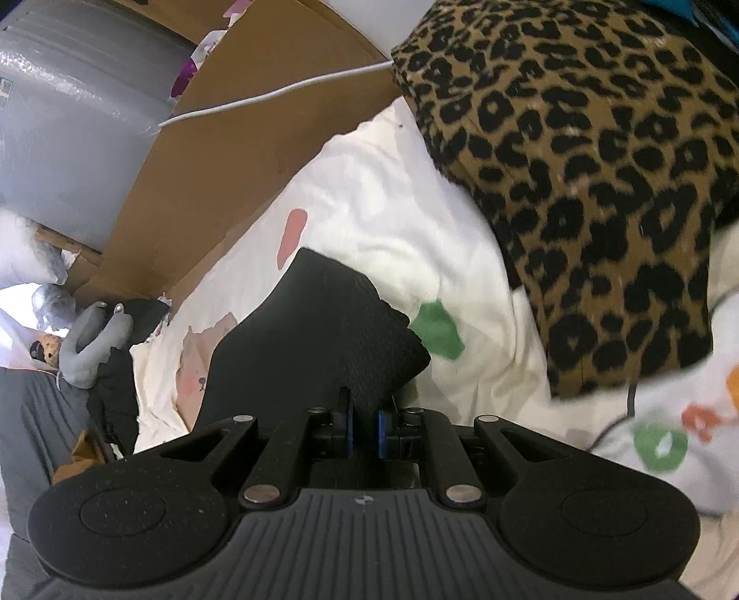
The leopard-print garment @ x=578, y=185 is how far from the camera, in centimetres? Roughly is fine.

13 cm.

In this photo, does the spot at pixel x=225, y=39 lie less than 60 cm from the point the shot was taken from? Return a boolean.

True

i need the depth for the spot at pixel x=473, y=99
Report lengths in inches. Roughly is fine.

7 in.

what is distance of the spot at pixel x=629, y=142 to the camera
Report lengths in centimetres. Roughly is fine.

12 cm.

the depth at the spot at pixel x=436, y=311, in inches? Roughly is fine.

9 in.

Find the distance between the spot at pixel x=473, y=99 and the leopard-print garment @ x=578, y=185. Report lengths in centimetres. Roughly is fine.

8 cm.

